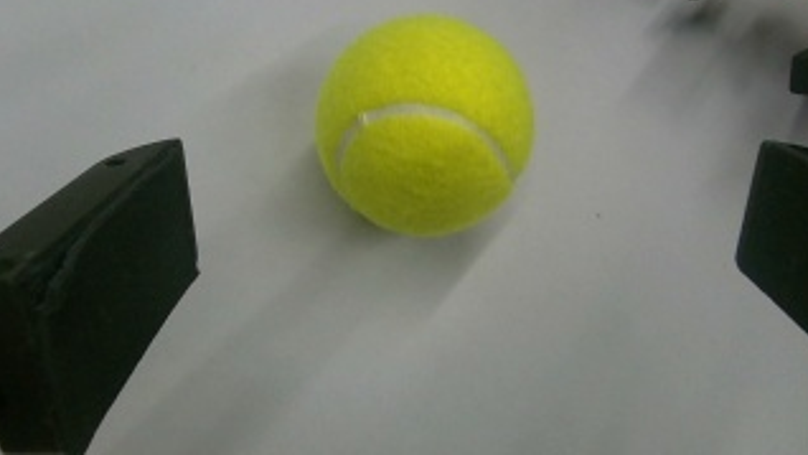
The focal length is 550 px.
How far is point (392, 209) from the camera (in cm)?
15.1
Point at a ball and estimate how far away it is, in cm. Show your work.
Position in the image: (423, 123)
Opposite edges: (424, 16), (424, 235)
Apparent size = 235 - 16 = 219 px
Physical size: about 6.1 cm
Depth = focal length * physical size / apparent size = 550 * 6.1 / 219 = 15.3 cm
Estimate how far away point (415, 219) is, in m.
0.153
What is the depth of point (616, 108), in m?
0.257
